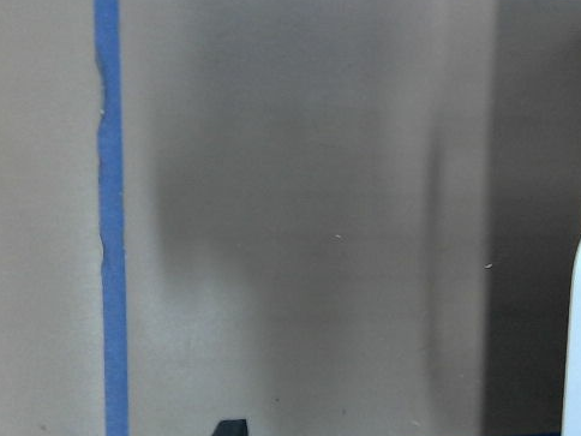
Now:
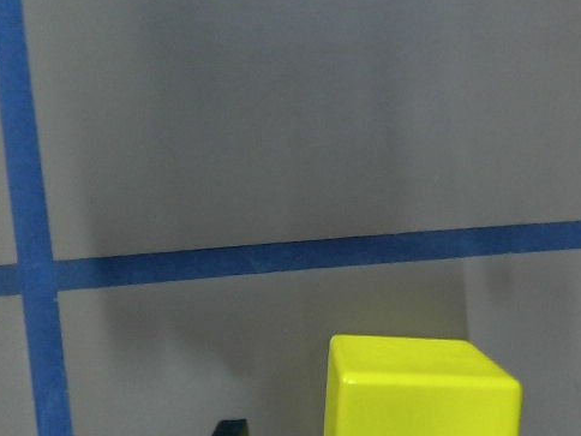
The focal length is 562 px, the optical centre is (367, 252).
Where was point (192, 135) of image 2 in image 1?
out of view
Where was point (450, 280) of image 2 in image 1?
out of view
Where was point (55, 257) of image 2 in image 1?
out of view
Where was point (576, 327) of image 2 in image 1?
out of view
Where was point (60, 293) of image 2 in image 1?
out of view
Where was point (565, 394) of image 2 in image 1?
out of view
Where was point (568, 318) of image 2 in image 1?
out of view
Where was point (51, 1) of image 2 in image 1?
out of view
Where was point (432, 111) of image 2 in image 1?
out of view
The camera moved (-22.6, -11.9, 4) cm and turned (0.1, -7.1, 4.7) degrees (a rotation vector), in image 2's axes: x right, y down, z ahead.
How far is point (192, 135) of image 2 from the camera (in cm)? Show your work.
In image 1: out of view, so can't triangulate
Depth by eye ≈ 18.7 cm
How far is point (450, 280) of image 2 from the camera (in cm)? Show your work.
In image 1: out of view, so can't triangulate
Depth by eye ≈ 20.2 cm
